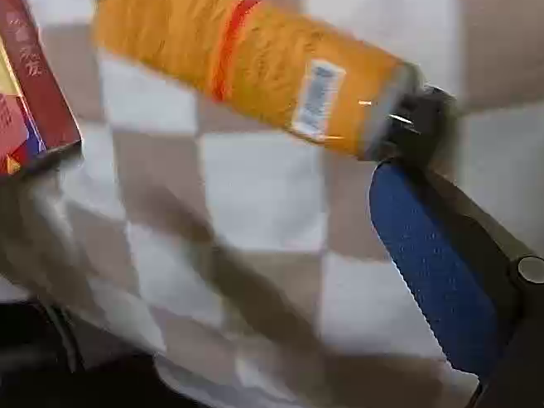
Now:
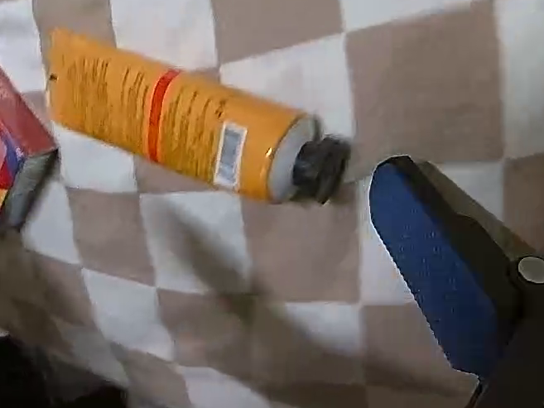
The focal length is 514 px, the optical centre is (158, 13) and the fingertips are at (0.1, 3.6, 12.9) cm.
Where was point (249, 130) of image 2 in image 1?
[345, 72]
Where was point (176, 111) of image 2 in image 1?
[253, 44]
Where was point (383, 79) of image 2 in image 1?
out of view
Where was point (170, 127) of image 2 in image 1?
[244, 61]
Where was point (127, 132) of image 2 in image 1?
[189, 63]
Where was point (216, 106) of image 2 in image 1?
[305, 41]
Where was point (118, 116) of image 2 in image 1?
[180, 44]
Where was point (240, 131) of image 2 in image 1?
[334, 72]
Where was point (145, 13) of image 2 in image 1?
out of view
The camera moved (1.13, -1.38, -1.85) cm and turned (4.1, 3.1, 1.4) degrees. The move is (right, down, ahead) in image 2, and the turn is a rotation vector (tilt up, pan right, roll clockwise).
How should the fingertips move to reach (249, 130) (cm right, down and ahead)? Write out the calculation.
Match in image 1: (345, 72)
Lens distortion: small
Without the rotation = (345, 72) rotated by (-4.1, -3.1, -1.4) degrees = (318, 104)
Parallax in x = 318 - 249 = 69 px
Pixels from centre = 318 - 158 = 160 px
Depth = (focal length * move right - pixels from centre * move ahead) / parallax = (514 * 1.13 - 160 * (-1.85)) / 69 = (580.82 - (-296)) / 69 = 876.82 / 69 = 12.7 cm
Right of the camera = (x - centre x) * depth / focal length = (249 - 158) * 12.7 / 514 = 2.2 cm
Down from the camera = (y - centre y) * depth / focal length = (130 - 13) * 12.7 / 514 = 2.9 cm
From the fingertips = (right, down, depth) - fingertips = (2.2, 2.9, 12.7) - (0.1, 3.6, 12.9) = (2.1, -0.7, -0.2) cm
Would closing now pinch that exact spot? maybe
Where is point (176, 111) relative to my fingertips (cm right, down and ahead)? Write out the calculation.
Match in image 1: (253, 44)
Lens distortion: small
Without the rotation = (253, 44) rotated by (-4.1, -3.1, -1.4) degrees = (226, 79)
Parallax in x = 226 - 176 = 50 px
Pixels from centre = 226 - 158 = 68 px
Depth = (focal length * move right - pixels from centre * move ahead) / parallax = (514 * 1.13 - 68 * (-1.85)) / 50 = (580.82 - (-125.8)) / 50 = 706.62 / 50 = 14.1 cm
Right of the camera = (x - centre x) * depth / focal length = (176 - 158) * 14.1 / 514 = 0.5 cm
Down from the camera = (y - centre y) * depth / focal length = (111 - 13) * 14.1 / 514 = 2.7 cm
From the fingertips = (right, down, depth) - fingertips = (0.5, 2.7, 14.1) - (0.1, 3.6, 12.9) = (0.4, -0.9, 1.2) cm
Would closing now pinch that exact spot? maybe
